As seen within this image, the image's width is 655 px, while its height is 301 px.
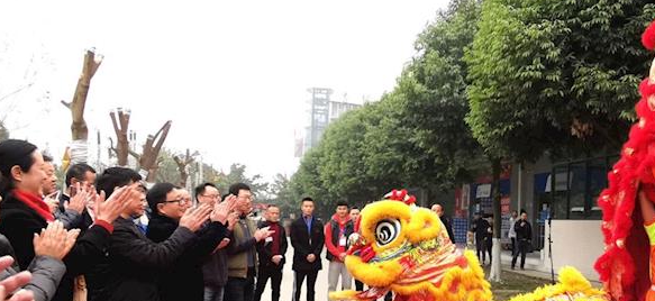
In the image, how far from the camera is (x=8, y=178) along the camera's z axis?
3002 millimetres

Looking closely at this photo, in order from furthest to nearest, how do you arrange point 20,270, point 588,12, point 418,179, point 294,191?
1. point 294,191
2. point 418,179
3. point 588,12
4. point 20,270

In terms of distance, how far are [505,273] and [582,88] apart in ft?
26.9

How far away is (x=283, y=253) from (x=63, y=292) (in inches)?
219

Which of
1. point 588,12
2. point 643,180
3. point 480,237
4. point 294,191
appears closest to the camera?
point 643,180

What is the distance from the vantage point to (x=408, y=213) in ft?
13.6

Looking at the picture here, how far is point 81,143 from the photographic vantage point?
25.7 ft

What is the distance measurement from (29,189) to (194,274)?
1323 mm

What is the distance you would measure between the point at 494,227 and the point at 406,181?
831 centimetres

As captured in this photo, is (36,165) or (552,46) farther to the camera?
(552,46)

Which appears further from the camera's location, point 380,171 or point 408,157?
point 380,171

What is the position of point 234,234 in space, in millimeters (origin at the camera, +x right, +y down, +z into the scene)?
(-864, 792, 6069)

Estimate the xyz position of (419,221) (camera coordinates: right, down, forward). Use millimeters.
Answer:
(604, 466, 4108)

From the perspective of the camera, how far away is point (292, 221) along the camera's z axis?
8.81 metres

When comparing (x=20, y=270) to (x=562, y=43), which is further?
(x=562, y=43)

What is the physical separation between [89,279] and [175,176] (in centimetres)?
4115

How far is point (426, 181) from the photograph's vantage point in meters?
19.6

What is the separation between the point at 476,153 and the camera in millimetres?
14265

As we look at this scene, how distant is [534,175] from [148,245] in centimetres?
1787

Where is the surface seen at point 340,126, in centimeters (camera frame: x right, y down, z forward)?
(68, -111, 3021)

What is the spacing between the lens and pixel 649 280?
4.12m

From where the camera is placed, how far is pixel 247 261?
20.0 feet

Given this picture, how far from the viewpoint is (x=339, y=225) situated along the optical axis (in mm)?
8710
